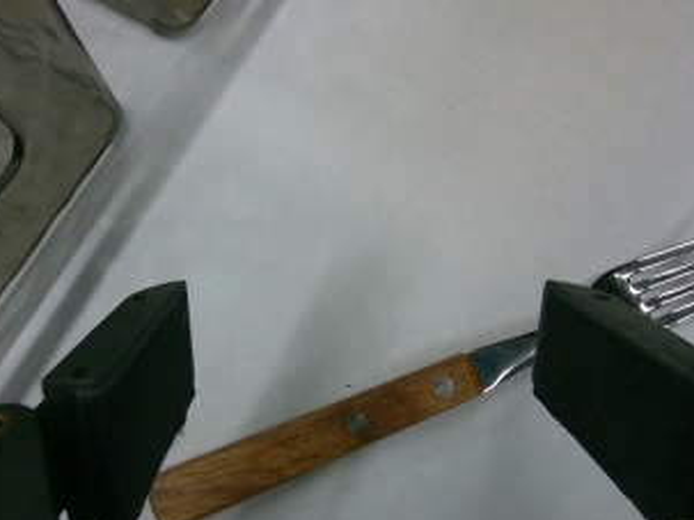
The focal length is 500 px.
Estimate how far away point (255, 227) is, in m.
0.166
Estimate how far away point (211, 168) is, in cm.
17.1
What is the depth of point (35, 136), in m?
0.138
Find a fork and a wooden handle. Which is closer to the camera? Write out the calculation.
Fork: pixel (665, 282), depth ≈ 16.3 cm
Wooden handle: pixel (243, 468), depth ≈ 13.7 cm
Compare the depths: 13.7 < 16.3
Closer: wooden handle
